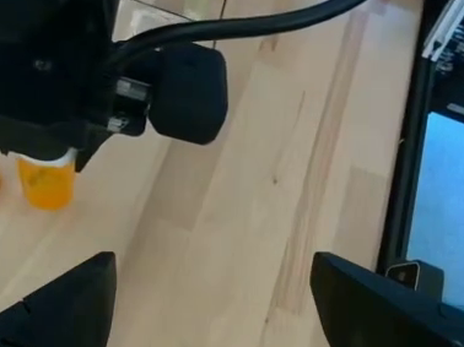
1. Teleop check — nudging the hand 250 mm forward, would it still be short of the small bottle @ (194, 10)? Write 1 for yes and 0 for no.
1
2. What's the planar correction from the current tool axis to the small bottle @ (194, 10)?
right: 10 mm / up: 111 mm
